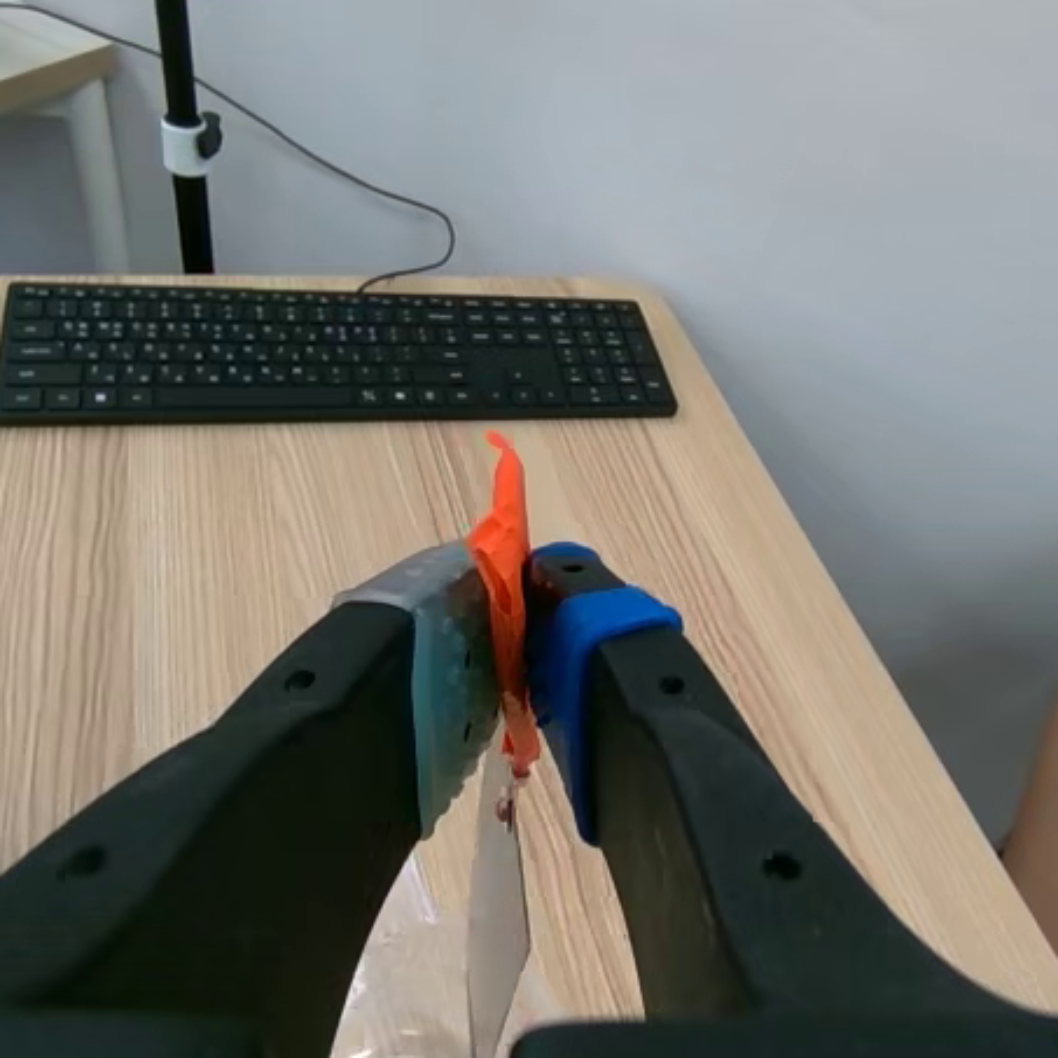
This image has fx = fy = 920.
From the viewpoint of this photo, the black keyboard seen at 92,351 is 20.9 in away.
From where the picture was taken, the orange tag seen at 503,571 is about 4.7 in away.
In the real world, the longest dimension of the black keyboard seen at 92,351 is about 16.0 in.
